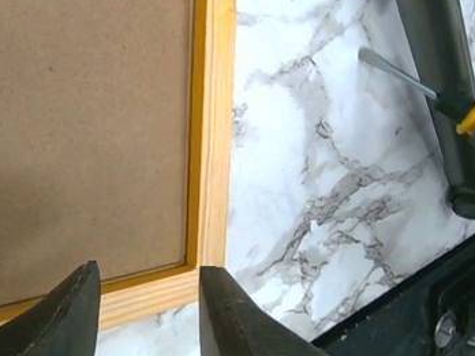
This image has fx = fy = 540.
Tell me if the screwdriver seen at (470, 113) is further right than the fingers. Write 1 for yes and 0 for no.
1

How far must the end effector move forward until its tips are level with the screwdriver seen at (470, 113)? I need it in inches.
4.6

